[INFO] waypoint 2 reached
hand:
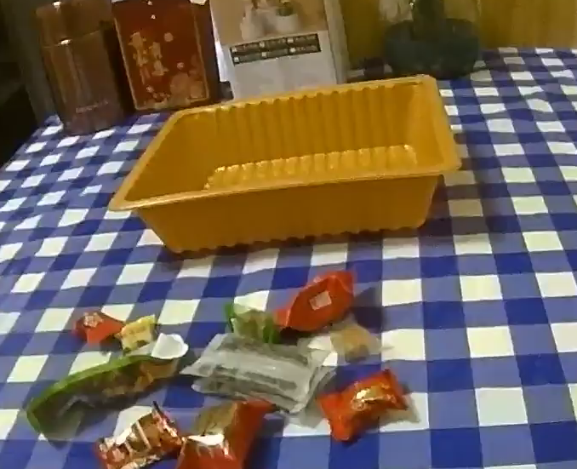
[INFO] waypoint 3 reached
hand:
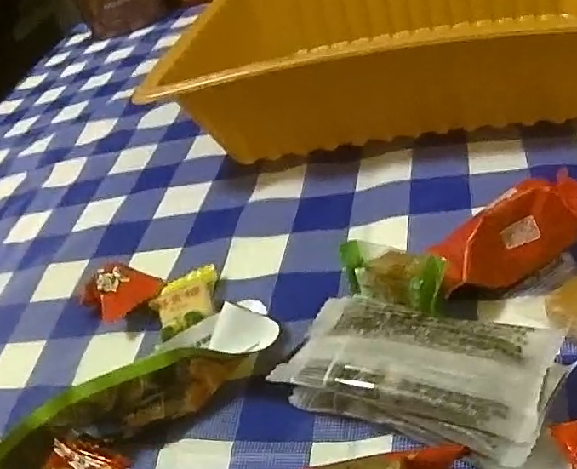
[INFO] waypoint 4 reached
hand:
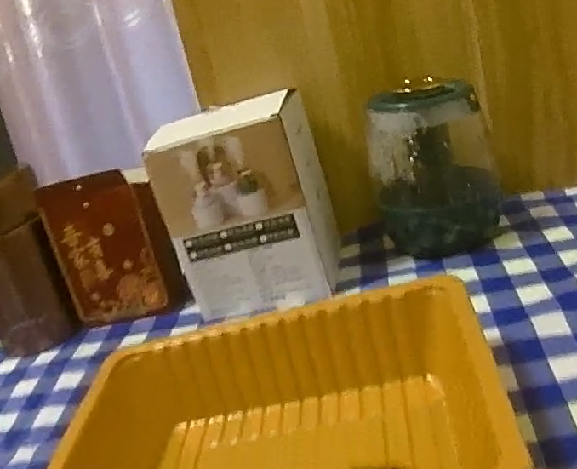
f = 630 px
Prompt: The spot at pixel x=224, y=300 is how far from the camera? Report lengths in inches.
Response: 24.6

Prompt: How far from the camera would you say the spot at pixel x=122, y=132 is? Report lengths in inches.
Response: 63.4

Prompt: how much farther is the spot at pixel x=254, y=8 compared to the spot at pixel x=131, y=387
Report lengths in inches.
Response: 7.4

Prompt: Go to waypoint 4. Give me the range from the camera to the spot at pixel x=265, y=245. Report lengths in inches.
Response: 23.5

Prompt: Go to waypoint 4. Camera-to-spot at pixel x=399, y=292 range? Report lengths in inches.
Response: 17.5

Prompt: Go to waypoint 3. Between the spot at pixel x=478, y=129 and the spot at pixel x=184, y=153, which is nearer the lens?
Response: spot at pixel x=478, y=129

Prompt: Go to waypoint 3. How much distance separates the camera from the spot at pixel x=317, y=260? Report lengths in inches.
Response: 10.8

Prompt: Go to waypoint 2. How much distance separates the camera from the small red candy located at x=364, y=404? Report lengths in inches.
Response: 13.3

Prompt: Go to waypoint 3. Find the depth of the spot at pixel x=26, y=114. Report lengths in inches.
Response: 22.3

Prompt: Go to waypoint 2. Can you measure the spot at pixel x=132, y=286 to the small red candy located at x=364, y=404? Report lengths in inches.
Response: 10.1

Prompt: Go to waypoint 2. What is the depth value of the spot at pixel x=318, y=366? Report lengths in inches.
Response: 14.3

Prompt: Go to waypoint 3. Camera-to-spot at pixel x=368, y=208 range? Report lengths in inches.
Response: 11.5

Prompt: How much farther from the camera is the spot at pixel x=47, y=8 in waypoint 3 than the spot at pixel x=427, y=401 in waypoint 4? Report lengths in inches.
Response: 17.4

